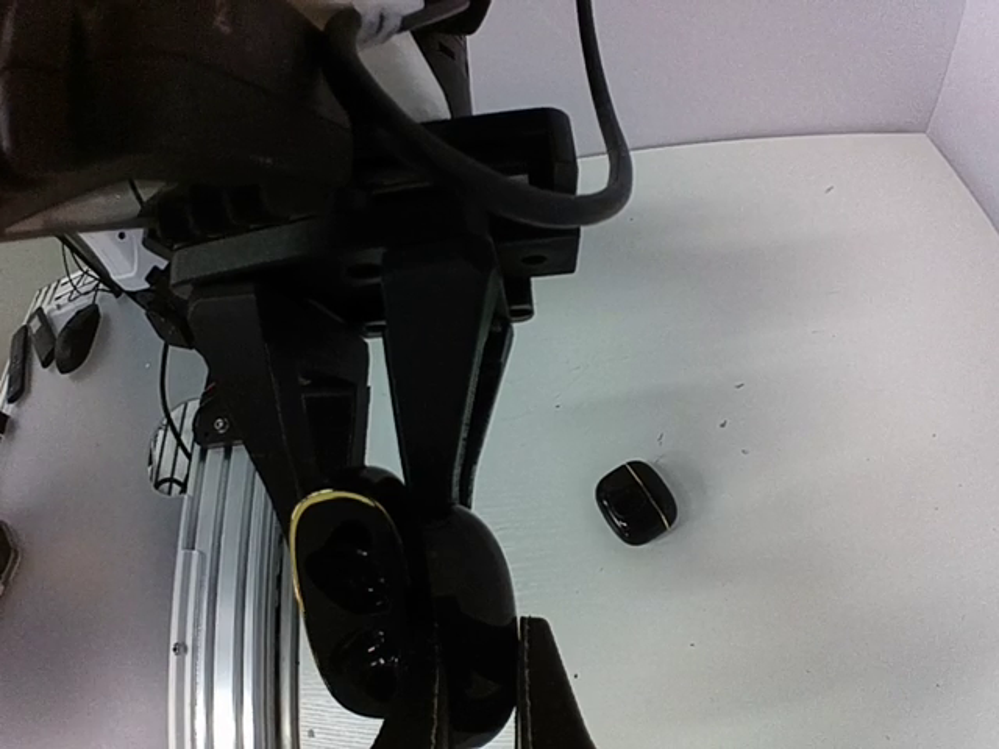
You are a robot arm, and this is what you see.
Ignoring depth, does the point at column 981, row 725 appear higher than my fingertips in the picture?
no
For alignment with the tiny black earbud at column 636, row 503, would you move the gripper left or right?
right
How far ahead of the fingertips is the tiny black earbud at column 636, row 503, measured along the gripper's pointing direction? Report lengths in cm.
19.6 centimeters
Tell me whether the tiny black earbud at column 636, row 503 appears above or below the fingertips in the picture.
above
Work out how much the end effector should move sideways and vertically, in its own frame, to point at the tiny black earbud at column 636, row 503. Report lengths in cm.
right: 9.7 centimeters, down: 13.1 centimeters
